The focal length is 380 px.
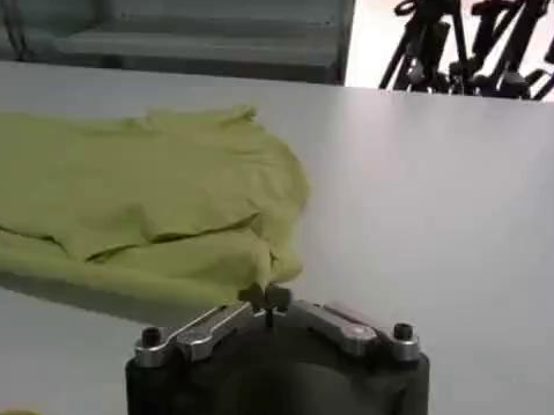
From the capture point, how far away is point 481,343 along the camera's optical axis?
24.6 centimetres

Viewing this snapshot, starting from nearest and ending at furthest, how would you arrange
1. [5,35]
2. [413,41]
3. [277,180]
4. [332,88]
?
1. [277,180]
2. [332,88]
3. [413,41]
4. [5,35]

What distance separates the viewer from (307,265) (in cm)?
29.8

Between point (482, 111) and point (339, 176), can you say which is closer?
point (339, 176)

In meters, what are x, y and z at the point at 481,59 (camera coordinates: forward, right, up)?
(1.136, 0.588, 0.425)

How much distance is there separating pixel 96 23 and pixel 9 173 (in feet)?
4.16

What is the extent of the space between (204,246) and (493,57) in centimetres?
127.1

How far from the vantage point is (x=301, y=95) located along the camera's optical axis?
2.004 feet

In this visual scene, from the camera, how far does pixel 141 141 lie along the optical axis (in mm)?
455

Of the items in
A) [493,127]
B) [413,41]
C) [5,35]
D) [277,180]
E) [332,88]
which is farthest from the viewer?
[5,35]

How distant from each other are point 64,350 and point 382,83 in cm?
139.7

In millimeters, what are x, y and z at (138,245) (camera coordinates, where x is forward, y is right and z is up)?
(305, -113, -31)

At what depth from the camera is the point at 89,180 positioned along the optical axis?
0.38 m

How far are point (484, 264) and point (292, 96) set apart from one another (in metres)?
0.39

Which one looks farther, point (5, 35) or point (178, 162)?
point (5, 35)

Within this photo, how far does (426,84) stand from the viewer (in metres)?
1.11

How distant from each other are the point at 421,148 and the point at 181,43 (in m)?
0.96

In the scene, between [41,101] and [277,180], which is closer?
[277,180]

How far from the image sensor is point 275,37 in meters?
1.21

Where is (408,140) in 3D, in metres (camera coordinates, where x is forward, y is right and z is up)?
(0.485, 0.163, 0.083)

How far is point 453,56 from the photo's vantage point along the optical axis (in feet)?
4.18

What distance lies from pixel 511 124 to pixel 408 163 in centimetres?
21.1

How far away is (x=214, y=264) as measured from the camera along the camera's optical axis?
27.2 cm
